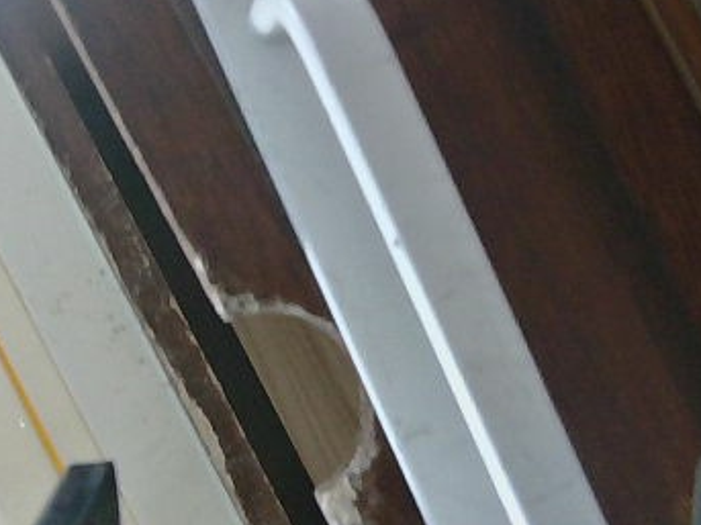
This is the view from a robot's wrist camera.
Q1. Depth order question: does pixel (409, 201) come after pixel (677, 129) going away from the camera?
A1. No.

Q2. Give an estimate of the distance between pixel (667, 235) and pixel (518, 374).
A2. About 155 millimetres.

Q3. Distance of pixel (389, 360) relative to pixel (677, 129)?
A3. About 166 millimetres.

